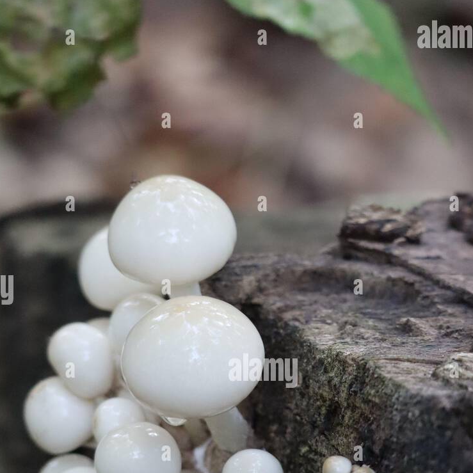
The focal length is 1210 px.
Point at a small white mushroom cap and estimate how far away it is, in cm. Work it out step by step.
Pixel: (191, 358)
Opposite edges: (125, 379), (258, 333)
Span in pixels = √((258 - 125)² + (379 - 333)²) = 141 px
Physical span ≈ 3.1 cm
Distance from the camera = focal length · physical span / span in pixels = 1210 · 3.1 / 141 = 26.6 cm
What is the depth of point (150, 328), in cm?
26.6
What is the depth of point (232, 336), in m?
0.267
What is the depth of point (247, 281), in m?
0.329
